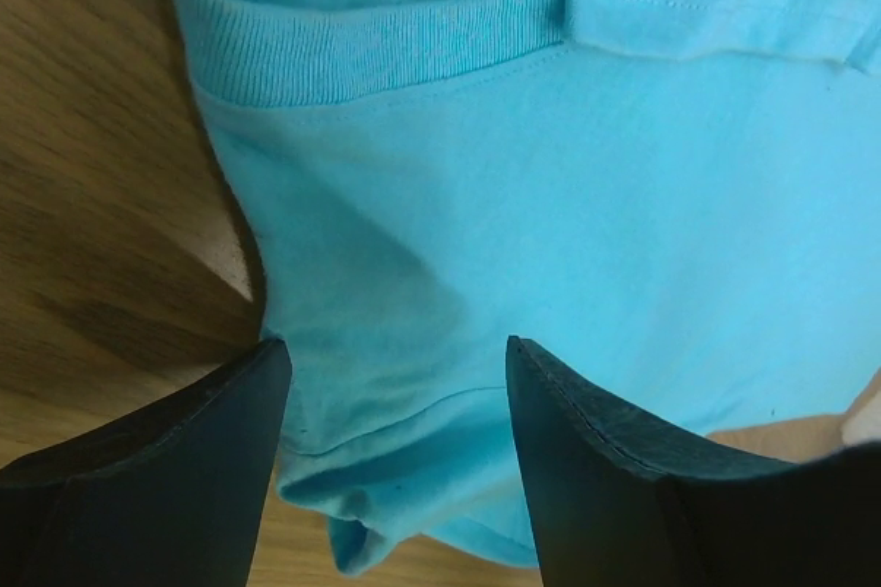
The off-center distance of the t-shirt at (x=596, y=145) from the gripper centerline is 5.9 cm to the right.
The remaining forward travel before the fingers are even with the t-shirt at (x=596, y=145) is 5.8 cm.
